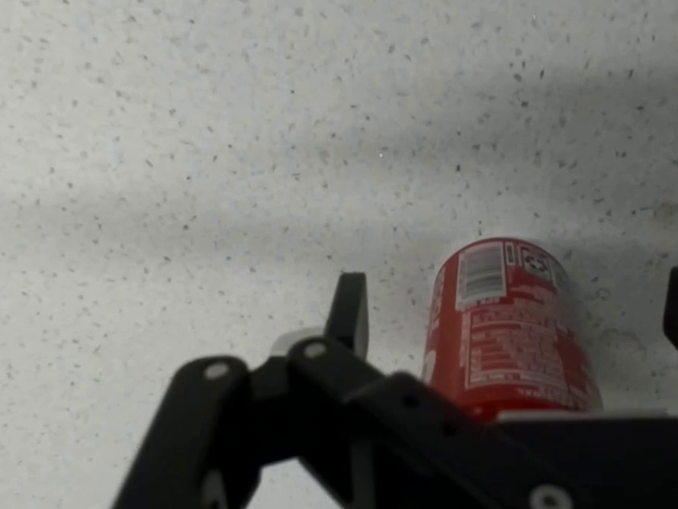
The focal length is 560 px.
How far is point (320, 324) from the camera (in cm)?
25.5
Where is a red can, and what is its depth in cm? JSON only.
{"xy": [506, 365], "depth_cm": 15.5}
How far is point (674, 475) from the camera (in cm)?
8.1
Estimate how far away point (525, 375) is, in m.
0.151
